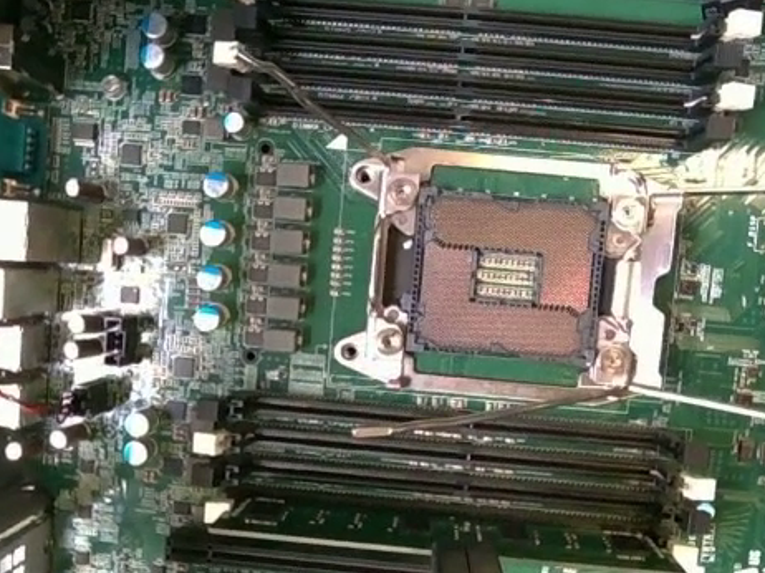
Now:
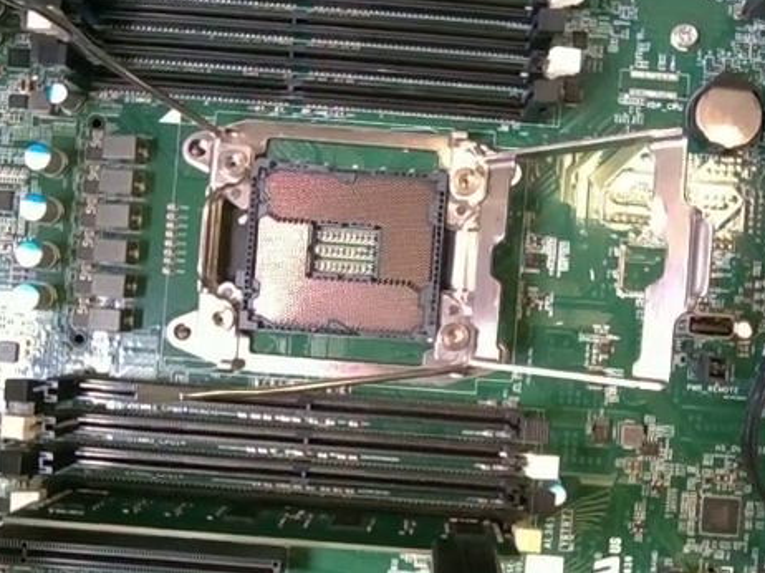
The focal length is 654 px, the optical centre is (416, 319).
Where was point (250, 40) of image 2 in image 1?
[416, 69]
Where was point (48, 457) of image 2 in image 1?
[235, 470]
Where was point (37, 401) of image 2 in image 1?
[220, 418]
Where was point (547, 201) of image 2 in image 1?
[702, 229]
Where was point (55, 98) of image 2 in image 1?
[231, 127]
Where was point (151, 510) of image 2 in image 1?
[334, 522]
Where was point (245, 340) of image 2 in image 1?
[410, 360]
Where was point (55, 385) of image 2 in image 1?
[240, 404]
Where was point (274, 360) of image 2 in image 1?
[436, 379]
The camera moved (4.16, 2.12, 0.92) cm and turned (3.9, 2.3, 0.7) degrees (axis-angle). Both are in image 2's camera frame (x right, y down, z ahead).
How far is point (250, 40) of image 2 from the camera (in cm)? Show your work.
Same point in image 1: (416, 69)
Lens distortion: small
With the camera's turn undone = (416, 69) rotated by (-3.9, -2.3, -0.7) degrees = (387, 119)
Parallax in x = 387 - 250 = 137 px
Pixels from centre = 387 - 416 = -29 px
Depth = (focal length · move right - pixels from centre · move ahead) / parallax = (654 · 4.16 - (-29) · 0.92) / 137 = (2720.64 - (-26.68)) / 137 = 2747.32 / 137 = 20.1 cm
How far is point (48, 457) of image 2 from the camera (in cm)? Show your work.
Same point in image 1: (235, 470)
Lens distortion: small
With the camera's turn undone = (235, 470) rotated by (-3.9, -2.3, -0.7) degrees = (205, 522)
Parallax in x = 205 - 48 = 157 px
Pixels from centre = 205 - 416 = -211 px
Depth = (focal length · move right - pixels from centre · move ahead) / parallax = (654 · 4.16 - (-211) · 0.92) / 157 = (2720.64 - (-194.12)) / 157 = 2914.76 / 157 = 18.6 cm
